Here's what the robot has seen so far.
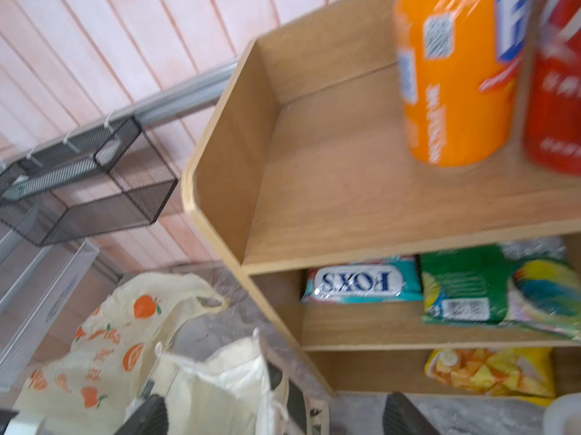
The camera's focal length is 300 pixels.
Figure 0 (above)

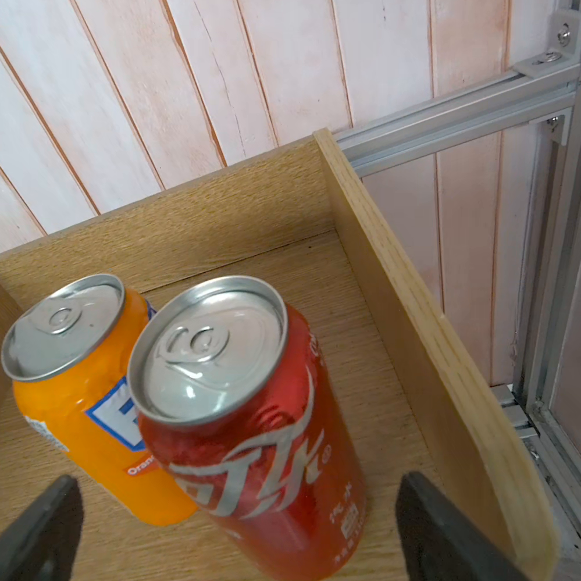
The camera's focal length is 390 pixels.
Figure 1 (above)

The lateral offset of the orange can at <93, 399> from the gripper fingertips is 0.05 metres to the left.
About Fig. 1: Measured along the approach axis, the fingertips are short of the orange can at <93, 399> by 0.05 metres.
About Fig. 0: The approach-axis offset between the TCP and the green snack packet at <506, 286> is 0.16 metres.
